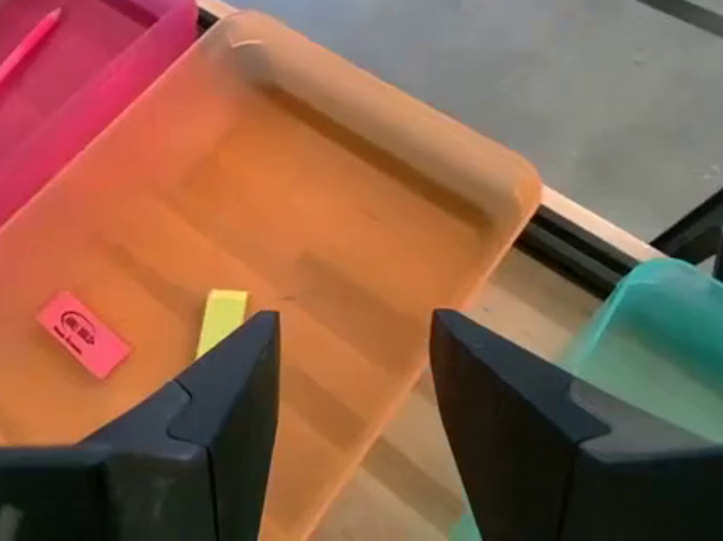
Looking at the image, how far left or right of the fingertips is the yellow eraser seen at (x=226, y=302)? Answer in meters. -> Approximately 0.06 meters left.
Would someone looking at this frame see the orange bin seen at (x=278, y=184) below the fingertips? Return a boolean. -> False.
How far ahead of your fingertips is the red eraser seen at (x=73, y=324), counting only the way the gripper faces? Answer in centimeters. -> 15 centimeters ahead.
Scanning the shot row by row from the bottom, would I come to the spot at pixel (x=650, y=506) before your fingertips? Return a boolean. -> True.
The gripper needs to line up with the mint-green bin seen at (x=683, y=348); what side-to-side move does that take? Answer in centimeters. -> Roughly 17 centimeters right for the mint-green bin seen at (x=683, y=348).
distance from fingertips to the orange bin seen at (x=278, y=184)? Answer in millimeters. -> About 220 millimeters from the orange bin seen at (x=278, y=184).
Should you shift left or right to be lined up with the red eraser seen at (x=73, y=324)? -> Confirmed: left.
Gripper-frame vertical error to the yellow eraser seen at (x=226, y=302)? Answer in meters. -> The gripper's vertical error to the yellow eraser seen at (x=226, y=302), expressed in its own frame, is 0.08 meters down.
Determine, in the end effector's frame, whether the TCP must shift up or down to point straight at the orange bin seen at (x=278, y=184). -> For pointing at the orange bin seen at (x=278, y=184), the required vertical shift in the gripper frame is down.
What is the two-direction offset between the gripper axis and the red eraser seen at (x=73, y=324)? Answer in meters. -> Aligning the claw with the red eraser seen at (x=73, y=324) in the tool frame takes 0.14 meters left and 0.09 meters down.
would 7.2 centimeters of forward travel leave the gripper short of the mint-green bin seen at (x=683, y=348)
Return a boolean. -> True
